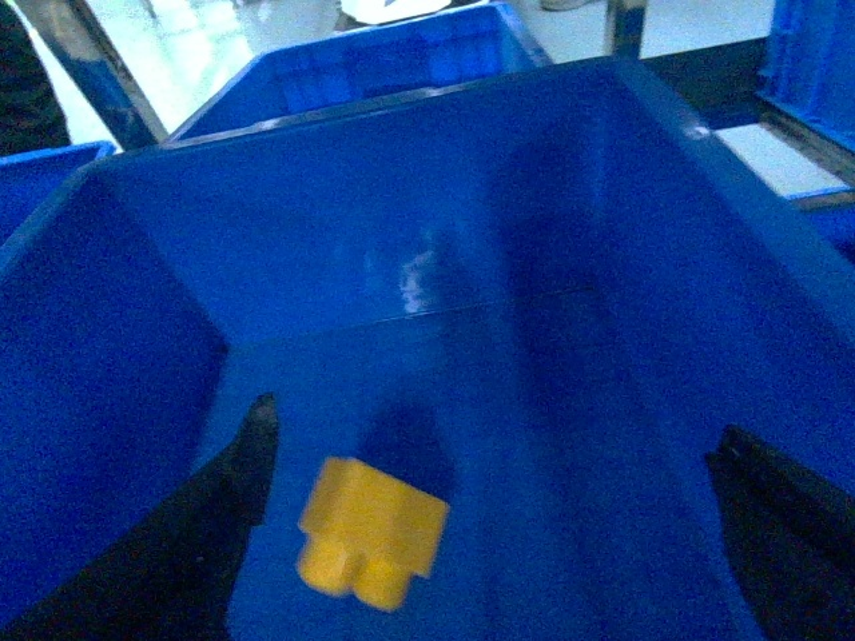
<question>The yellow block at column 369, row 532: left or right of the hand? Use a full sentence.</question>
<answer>Horizontally, the yellow block at column 369, row 532 is offset from the gripper to the left.</answer>
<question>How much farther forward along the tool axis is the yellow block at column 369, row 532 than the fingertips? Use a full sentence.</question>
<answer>Measured along the approach axis, the fingertips are short of the yellow block at column 369, row 532 by 87 mm.</answer>
